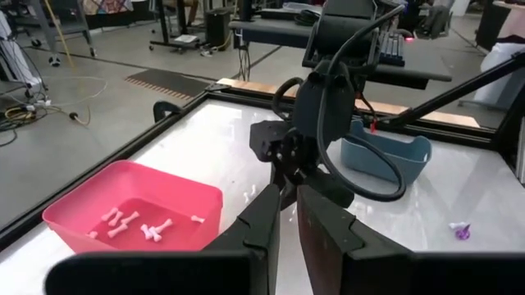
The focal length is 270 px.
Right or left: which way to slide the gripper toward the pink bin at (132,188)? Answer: left
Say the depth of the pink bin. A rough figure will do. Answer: approximately 41 centimeters
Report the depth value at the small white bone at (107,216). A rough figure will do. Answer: approximately 38 centimeters
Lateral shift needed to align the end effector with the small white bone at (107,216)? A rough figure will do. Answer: left: 24 centimeters
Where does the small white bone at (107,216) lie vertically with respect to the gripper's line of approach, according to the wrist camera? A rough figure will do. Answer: down: 16 centimeters
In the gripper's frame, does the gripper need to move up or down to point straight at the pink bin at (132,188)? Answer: down
